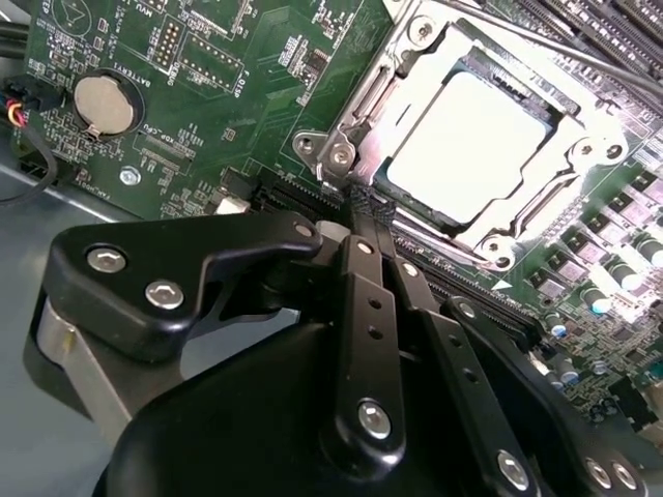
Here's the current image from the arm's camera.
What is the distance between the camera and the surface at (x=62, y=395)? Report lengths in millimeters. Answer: 78 mm from the camera.
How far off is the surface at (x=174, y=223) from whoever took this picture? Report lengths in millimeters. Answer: About 90 mm.
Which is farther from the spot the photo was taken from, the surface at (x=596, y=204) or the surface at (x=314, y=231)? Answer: The more distant is the surface at (x=596, y=204).
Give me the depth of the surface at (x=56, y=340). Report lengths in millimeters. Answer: I'd estimate 73 mm.
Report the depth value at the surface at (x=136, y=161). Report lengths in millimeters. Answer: That's 155 mm.
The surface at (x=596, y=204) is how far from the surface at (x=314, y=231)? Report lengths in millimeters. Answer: Roughly 113 mm.
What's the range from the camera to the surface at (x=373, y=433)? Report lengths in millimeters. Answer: Depth: 61 mm.
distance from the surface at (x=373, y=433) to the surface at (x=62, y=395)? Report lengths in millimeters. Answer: Estimated: 60 mm.
